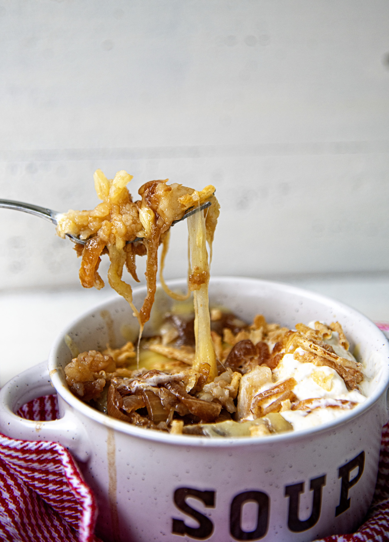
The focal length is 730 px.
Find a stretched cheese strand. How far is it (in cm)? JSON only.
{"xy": [201, 294], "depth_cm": 25.3}
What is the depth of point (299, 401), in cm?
22.1
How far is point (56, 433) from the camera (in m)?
0.21
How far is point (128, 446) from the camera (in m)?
0.20
